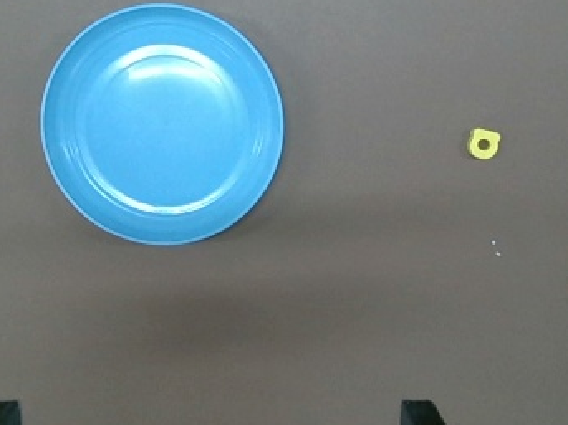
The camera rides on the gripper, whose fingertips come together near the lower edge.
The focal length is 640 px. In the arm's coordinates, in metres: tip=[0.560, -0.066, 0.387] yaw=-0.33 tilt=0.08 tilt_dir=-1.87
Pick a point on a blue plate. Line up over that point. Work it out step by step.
Blue plate: pixel (163, 124)
Spot straight below the gripper: (240, 172)
Offset right in the picture ≈ -0.065 m
Offset up in the picture ≈ 0.040 m
Picture right, in the arm's axes = (cos(yaw), sin(yaw)) = (cos(-0.33), sin(-0.33)) = (0.946, -0.324)
Picture up, in the arm's axes = (-sin(yaw), cos(yaw)) = (0.324, 0.946)
Move = offset right × picture right + offset up × picture up = -0.065 × (0.946, -0.324) + 0.040 × (0.324, 0.946) = (-0.049, 0.059) m
New position = tip + move = (0.560, -0.066) + (-0.049, 0.059) = (0.511, -0.007) m
Distance to move = √((-0.049)² + 0.059²) = 0.077 m
Lined up before moving (within 0.02 m)? 0.077 ≥ 0.02, so no
